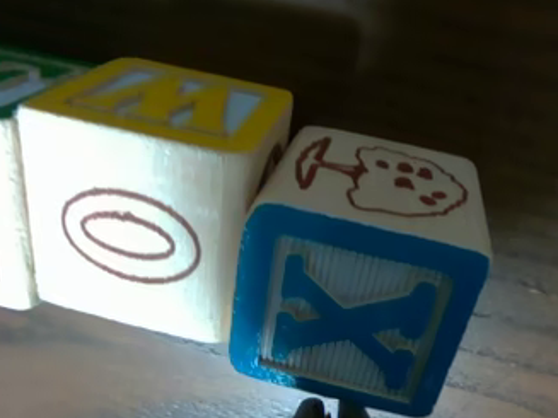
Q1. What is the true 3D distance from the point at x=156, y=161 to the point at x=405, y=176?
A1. Approximately 33 millimeters

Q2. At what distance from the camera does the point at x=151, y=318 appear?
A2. Approximately 76 millimeters

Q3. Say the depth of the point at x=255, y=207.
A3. Approximately 67 millimeters

